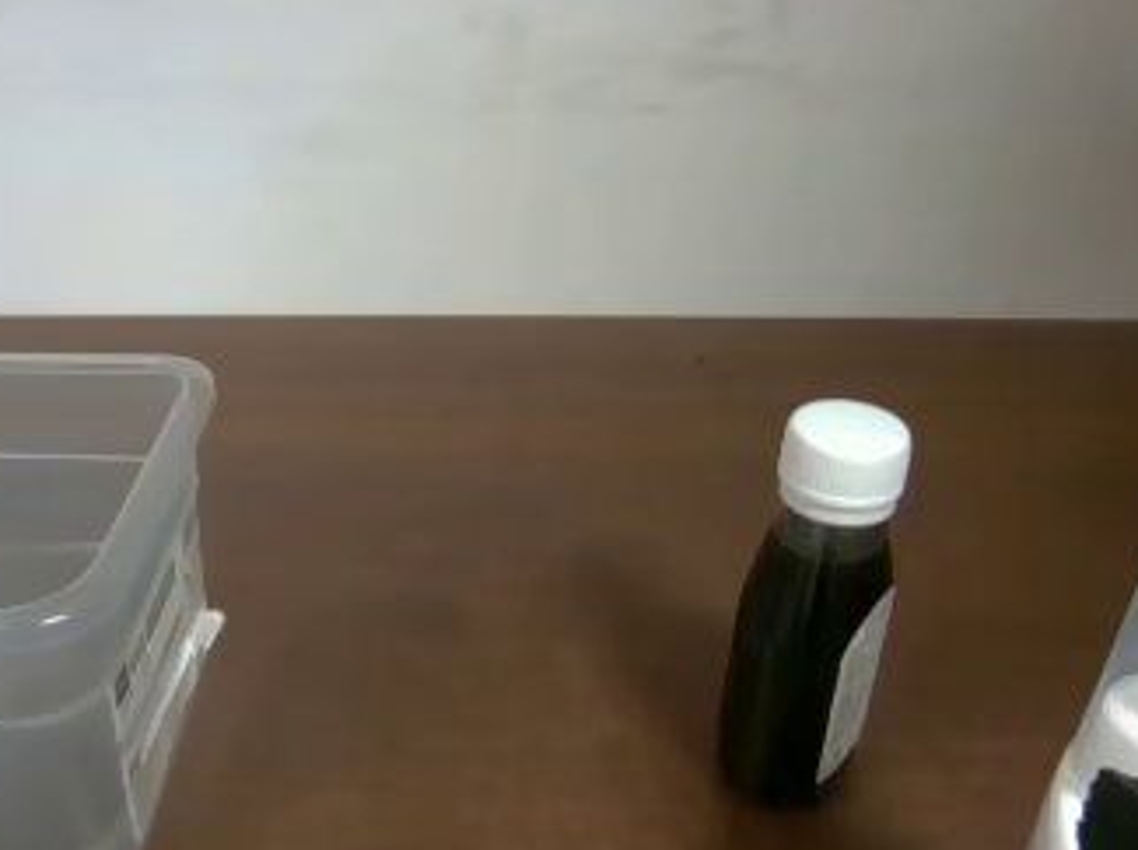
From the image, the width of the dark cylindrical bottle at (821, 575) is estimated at 4 cm.
